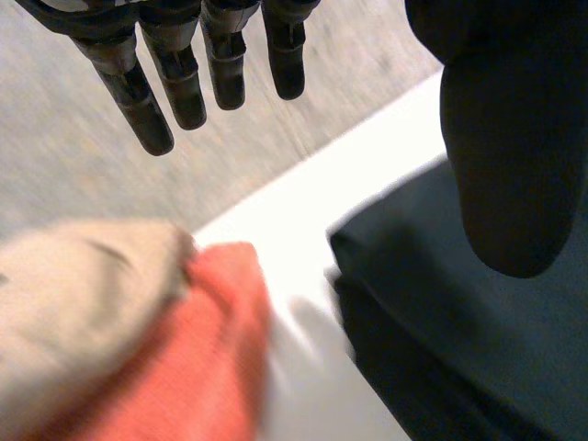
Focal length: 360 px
depth of the orange cloth seen at (184, 367)
(Unit: millimetres) 217 millimeters
What's the z-distance of point (90, 219) from the camera (millimetres)? 535 millimeters
Using depth, how far is point (149, 390) from point (137, 385) (millimetres)? 8 millimeters
Along the viewing direction, how far away is point (145, 206) (millimetres)? 558 millimeters
Straight-line distance, point (259, 160) to the orange cloth seen at (184, 367) (millimetres)? 434 millimeters
Camera-to-point (294, 278) range (millimetres)? 301 millimeters
Distance from camera: which is greater, point (149, 390) or point (259, 160)? Point (259, 160)
